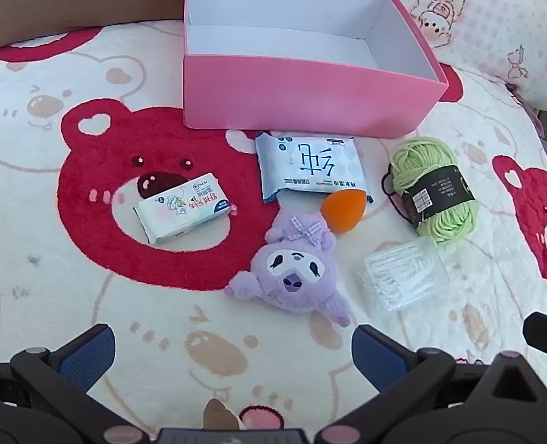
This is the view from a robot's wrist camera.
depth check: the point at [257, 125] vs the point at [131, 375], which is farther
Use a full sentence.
As for the point at [257, 125] and the point at [131, 375], the farther away is the point at [257, 125].
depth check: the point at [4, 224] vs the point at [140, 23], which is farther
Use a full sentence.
As for the point at [4, 224] and the point at [140, 23], the farther away is the point at [140, 23].
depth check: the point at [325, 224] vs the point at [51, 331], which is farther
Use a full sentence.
As for the point at [325, 224] and the point at [51, 331], the farther away is the point at [325, 224].
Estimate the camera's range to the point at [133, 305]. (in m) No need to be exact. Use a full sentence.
Looking through the camera, the point at [133, 305] is about 0.30 meters away.
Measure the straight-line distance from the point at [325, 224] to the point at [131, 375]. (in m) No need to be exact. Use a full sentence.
The direct distance between the point at [325, 224] and the point at [131, 375] works out to 0.22 meters.
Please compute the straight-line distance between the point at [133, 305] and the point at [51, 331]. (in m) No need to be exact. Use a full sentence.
From the point at [133, 305] to the point at [51, 331] it is 0.08 meters.
